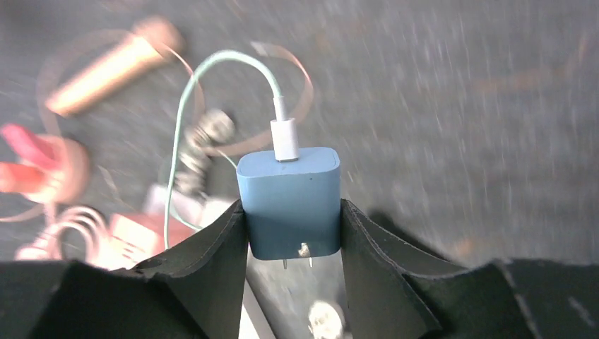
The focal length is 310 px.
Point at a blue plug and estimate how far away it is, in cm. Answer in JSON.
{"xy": [289, 190], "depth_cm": 12.1}
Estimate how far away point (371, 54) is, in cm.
36.0
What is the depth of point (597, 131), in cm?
28.8
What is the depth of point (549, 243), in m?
0.286
